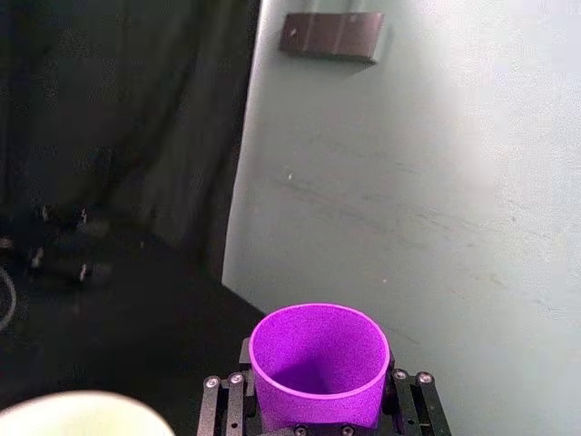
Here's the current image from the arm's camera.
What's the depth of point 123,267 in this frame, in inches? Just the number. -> 23.5
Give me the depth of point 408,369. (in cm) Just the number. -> 73.0
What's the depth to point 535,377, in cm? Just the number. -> 59.2
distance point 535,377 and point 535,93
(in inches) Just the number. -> 18.6
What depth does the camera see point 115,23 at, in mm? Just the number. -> 712
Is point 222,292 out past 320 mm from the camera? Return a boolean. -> true
